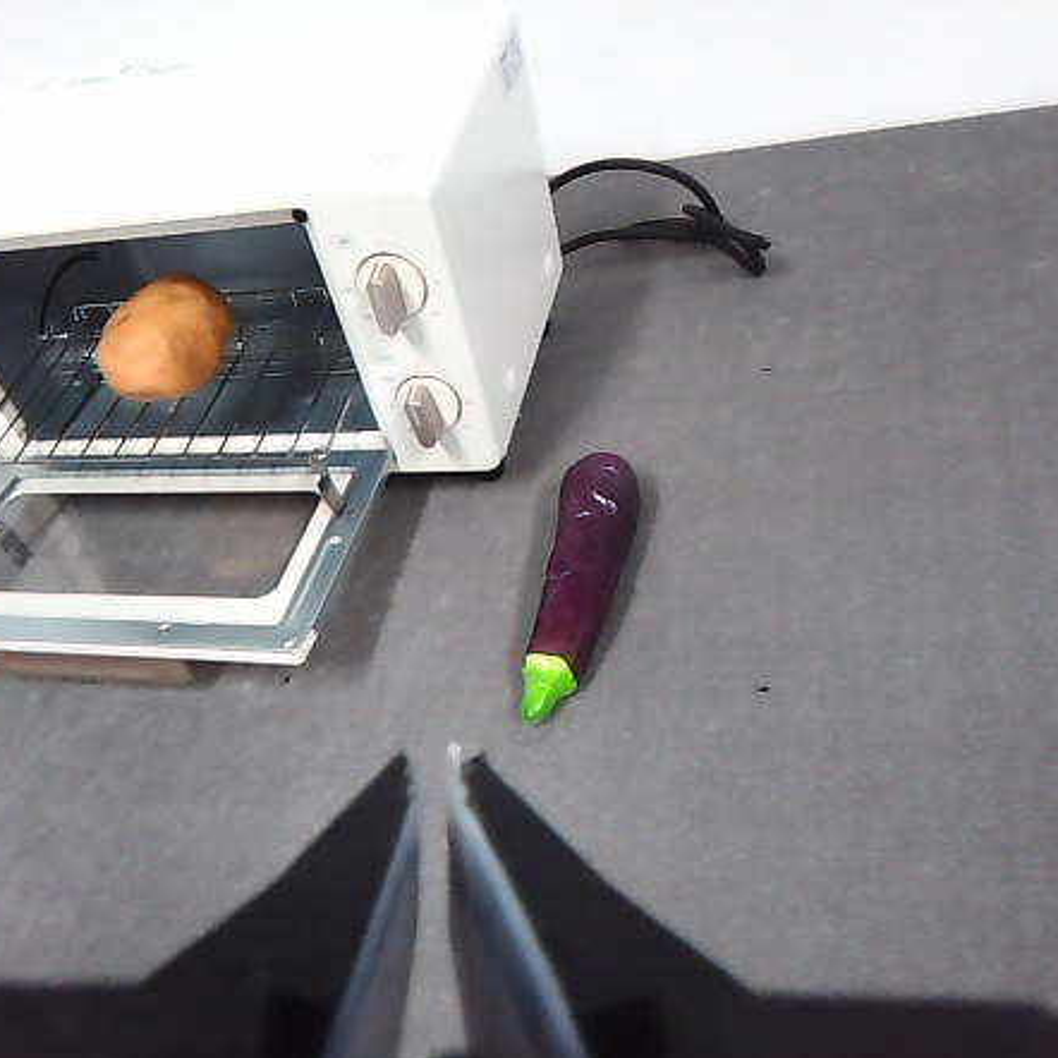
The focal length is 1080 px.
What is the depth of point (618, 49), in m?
0.816
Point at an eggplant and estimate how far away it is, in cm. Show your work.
Pixel: (599, 491)
Endpoints: (543, 582), (611, 596)
Apparent size = √((611 − 543)² + (596 − 582)²) = 69 px
True size ≈ 3.5 cm
Depth = focal length × true size / apparent size = 1080 × 3.5 / 69 = 54.8 cm
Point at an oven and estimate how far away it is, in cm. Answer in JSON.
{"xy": [355, 190], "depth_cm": 50.6}
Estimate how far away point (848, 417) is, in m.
0.619
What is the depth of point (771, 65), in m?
0.808
